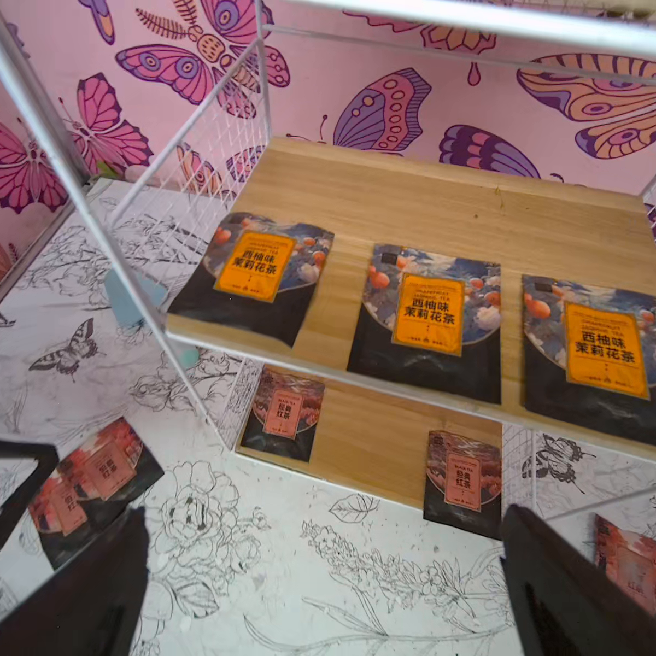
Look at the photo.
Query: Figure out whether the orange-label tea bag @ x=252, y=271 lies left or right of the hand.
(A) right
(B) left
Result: B
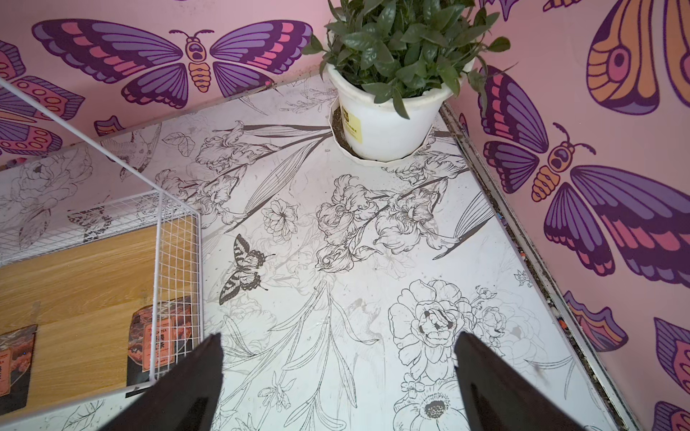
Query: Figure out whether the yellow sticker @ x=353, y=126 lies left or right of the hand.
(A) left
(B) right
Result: B
